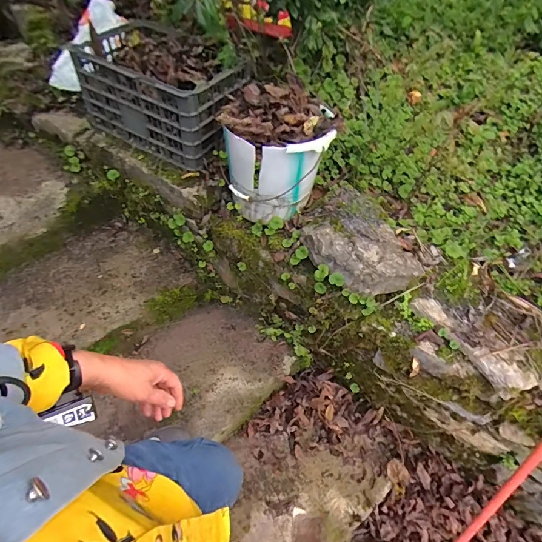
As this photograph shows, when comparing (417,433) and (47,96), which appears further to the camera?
(47,96)

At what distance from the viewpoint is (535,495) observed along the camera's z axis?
3.622 feet

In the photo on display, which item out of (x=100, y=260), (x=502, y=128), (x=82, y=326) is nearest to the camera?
(x=82, y=326)

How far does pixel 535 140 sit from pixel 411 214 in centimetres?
79.7

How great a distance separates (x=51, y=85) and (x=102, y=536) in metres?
1.711

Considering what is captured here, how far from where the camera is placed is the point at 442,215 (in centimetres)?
122.4

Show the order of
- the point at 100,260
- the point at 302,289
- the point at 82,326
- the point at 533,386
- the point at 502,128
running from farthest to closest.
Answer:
the point at 502,128 > the point at 100,260 > the point at 82,326 > the point at 302,289 > the point at 533,386

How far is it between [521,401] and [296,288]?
639 mm

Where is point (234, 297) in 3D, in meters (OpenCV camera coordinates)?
(-0.140, 0.105, 1.379)

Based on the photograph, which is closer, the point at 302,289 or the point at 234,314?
the point at 302,289

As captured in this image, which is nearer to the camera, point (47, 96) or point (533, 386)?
point (533, 386)

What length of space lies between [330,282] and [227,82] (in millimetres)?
677

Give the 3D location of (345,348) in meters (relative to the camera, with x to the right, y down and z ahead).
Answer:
(0.232, 0.241, 1.098)

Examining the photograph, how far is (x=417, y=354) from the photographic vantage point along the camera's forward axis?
955 millimetres

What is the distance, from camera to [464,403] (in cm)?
94.8

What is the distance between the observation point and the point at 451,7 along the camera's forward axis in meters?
2.058

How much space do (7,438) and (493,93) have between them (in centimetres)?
206.3

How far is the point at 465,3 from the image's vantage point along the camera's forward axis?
6.897ft

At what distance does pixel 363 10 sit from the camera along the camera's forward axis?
151.4 centimetres

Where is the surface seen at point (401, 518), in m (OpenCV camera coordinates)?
(0.432, 0.819, 1.172)

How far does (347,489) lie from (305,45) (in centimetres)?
153.0

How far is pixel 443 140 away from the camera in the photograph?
4.931ft

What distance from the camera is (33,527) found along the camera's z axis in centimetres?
20.7
